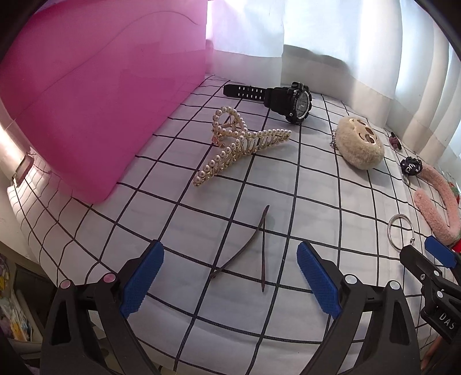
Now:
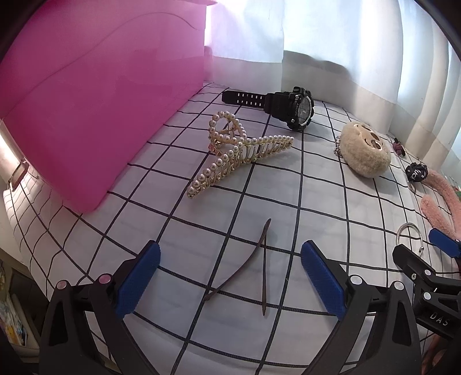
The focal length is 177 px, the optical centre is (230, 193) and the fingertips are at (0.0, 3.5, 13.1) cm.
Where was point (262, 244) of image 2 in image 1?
[261, 228]
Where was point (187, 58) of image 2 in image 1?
[188, 52]
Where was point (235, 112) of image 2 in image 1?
[236, 105]
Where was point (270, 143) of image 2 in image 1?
[269, 136]
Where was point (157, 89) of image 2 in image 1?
[161, 84]
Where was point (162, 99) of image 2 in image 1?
[166, 94]
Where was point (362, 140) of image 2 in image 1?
[357, 134]
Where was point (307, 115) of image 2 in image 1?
[305, 109]
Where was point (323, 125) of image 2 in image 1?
[320, 118]
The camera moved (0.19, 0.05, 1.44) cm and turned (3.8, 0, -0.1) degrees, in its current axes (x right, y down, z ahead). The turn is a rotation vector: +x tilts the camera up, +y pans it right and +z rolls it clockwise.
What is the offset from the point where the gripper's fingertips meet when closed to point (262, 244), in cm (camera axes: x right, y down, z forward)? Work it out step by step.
Match in image 1: (261, 228)
Lens distortion: small
Corrected for the turn = (261, 228) rotated by (-3.8, 0, 0.1) degrees = (261, 240)
Shift in y = 240 - 244 = -4 px, too small to triangulate
Estimated depth ≈ 11.8 cm
Right of the camera ≈ 2.2 cm
Down from the camera ≈ 3.6 cm
From the fingertips = (right, down, depth) - fingertips = (2.2, 3.6, 11.8) - (0.0, 3.5, 13.1) = (2.2, 0.1, -1.3) cm
Between the fingers? maybe
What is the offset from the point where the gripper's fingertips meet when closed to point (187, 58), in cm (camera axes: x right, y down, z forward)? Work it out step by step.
Match in image 1: (188, 52)
Lens distortion: too large to triangulate
Estimated depth ≈ 19.3 cm
Right of the camera ≈ -6.2 cm
Down from the camera ≈ -19.0 cm
From the fingertips = (right, down, depth) - fingertips = (-6.2, -19.0, 19.3) - (0.0, 3.5, 13.1) = (-6.2, -22.5, 6.2) cm
Between the fingers? no
